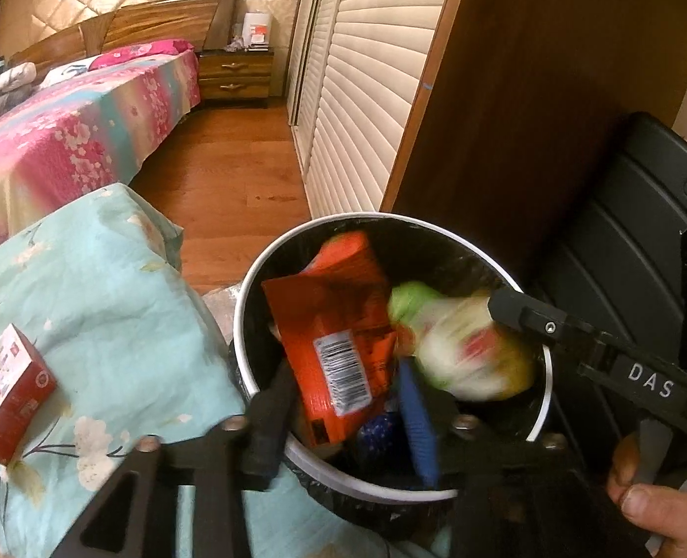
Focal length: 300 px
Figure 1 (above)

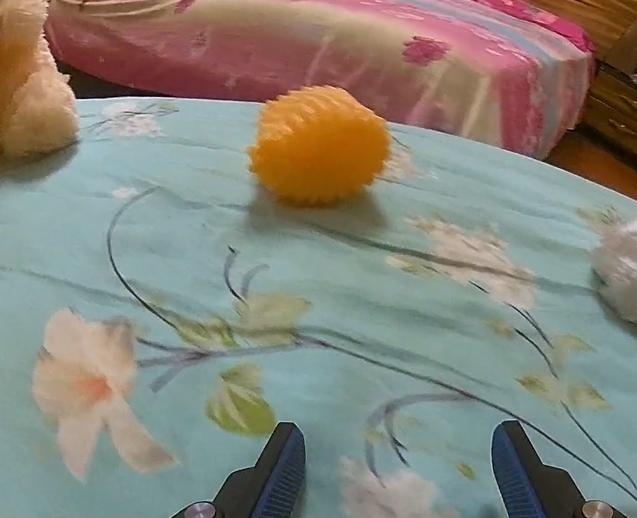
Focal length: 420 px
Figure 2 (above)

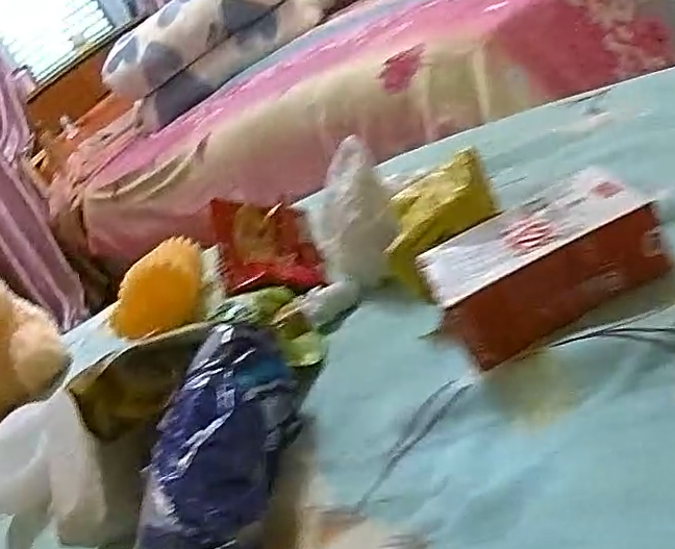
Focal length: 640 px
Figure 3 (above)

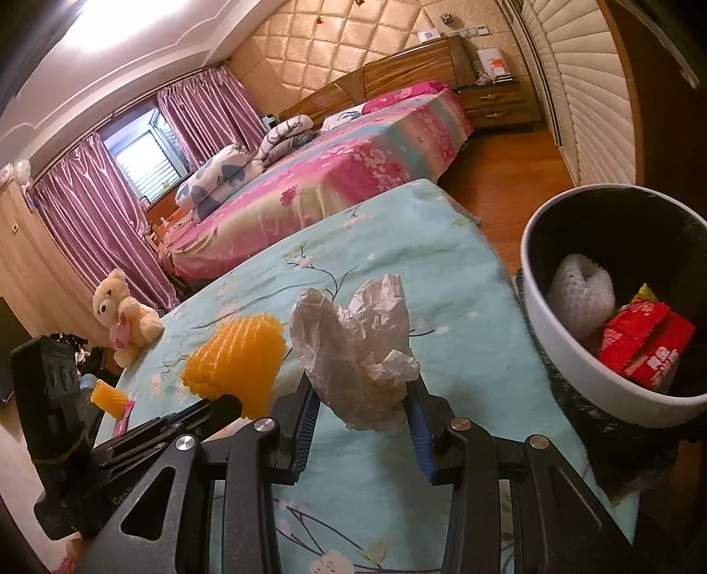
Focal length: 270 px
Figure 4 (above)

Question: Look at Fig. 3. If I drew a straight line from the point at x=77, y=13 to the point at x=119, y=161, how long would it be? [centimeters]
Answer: 176.2 centimetres

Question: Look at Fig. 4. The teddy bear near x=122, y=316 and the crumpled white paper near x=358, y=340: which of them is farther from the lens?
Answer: The teddy bear

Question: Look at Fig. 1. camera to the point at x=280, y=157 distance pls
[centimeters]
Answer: 131.6 centimetres

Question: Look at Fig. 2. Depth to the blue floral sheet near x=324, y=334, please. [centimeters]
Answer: 15.8 centimetres

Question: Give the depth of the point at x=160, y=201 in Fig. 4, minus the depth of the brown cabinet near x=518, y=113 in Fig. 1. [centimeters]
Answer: 168.8 centimetres

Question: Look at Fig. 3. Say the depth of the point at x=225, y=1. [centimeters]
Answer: 167.2 centimetres

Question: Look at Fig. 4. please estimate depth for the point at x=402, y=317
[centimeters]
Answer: 11.0 centimetres

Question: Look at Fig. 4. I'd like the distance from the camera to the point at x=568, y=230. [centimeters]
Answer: 16.2 centimetres

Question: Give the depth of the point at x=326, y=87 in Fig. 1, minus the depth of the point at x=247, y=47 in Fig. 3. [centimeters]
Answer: -89.9 centimetres

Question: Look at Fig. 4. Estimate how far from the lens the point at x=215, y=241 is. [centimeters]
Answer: 106.7 centimetres

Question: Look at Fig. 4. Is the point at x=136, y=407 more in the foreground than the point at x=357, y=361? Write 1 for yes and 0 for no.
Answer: 0

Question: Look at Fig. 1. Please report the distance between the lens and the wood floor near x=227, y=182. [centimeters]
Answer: 111.5 centimetres

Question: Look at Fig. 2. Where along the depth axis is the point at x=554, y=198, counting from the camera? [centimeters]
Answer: 26.5 centimetres

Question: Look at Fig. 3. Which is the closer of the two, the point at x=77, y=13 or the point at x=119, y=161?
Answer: The point at x=119, y=161

